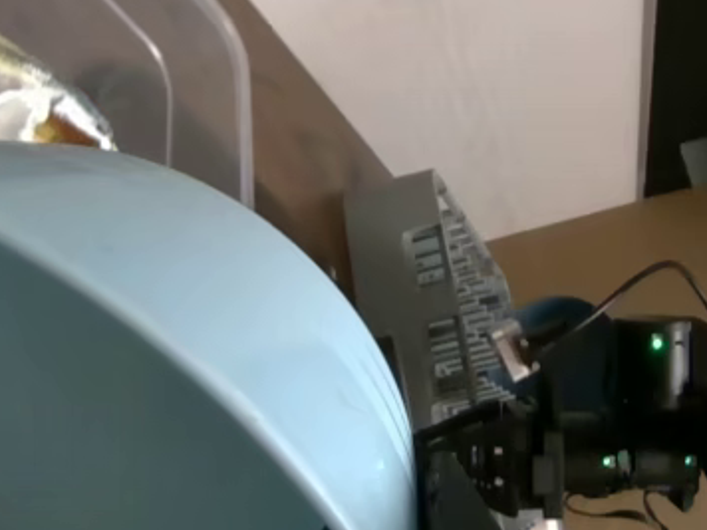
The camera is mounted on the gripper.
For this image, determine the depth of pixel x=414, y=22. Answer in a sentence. The camera is separated from pixel x=414, y=22 by 64.4cm.
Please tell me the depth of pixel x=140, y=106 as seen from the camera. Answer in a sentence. Measured from the camera, pixel x=140, y=106 is 28.0cm away.
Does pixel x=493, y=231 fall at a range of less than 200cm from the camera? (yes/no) Yes
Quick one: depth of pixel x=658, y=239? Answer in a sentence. The camera depth at pixel x=658, y=239 is 111.2cm.
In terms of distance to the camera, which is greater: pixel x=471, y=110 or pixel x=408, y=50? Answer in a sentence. Of pixel x=471, y=110 and pixel x=408, y=50, the one farther from the camera is pixel x=471, y=110.
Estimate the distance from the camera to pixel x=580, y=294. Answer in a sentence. Along the camera's viewing axis, pixel x=580, y=294 is 113.7cm out.
